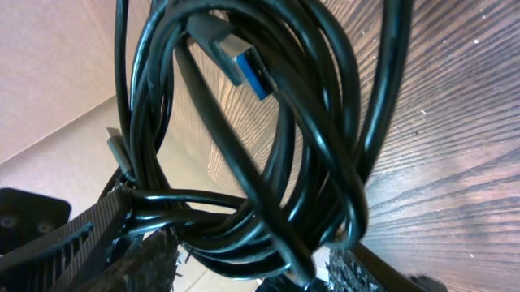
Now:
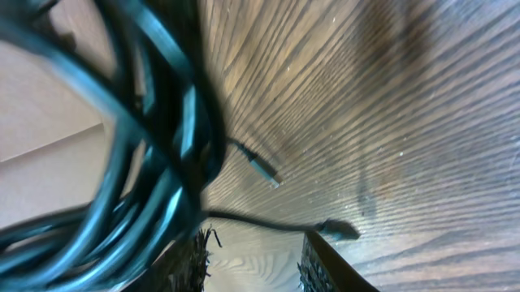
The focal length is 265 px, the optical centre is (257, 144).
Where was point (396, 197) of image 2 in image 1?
[465, 103]
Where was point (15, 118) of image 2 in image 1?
[46, 91]
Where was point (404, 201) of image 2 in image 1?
[475, 106]
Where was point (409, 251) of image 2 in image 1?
[478, 167]
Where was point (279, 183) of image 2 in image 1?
hidden
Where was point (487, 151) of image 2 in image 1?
out of view
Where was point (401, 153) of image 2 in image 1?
[477, 39]
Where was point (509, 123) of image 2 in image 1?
out of view
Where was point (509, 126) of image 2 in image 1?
out of view
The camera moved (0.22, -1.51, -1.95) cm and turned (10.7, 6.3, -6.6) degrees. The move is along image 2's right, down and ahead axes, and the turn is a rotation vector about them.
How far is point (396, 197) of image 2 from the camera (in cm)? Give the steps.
In image 1: (465, 103)
Lens distortion: small
Without the rotation = (465, 103) rotated by (-10.7, -6.3, 6.6) degrees = (421, 175)
Shift in x = 421 − 396 = 25 px
Pixels from centre = 421 − 257 = 164 px
Depth = (focal length × move right − pixels from centre × move ahead) ÷ shift = (265 × 0.22 − 164 × (-1.95)) ÷ 25 = (58.3 − (-319.8)) ÷ 25 = 378.1 ÷ 25 = 15.1 cm
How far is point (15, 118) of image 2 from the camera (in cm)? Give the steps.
In image 1: (46, 91)
Lens distortion: small
Without the rotation = (46, 91) rotated by (-10.7, -6.3, 6.6) degrees = (7, 111)
Shift in x = 7 − 15 = -8 px, too small to triangulate
Depth by eye ≈ 61.3 cm
